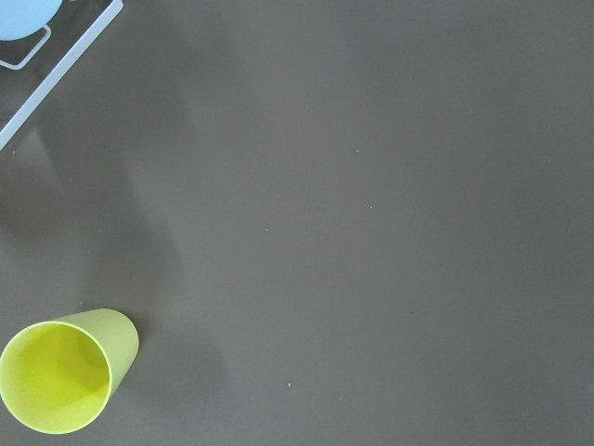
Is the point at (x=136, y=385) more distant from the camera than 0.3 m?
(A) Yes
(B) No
A

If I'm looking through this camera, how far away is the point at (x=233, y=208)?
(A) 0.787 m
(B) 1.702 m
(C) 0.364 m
C

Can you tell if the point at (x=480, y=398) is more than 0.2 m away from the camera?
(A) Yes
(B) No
A

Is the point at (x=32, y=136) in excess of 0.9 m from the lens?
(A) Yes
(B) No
B

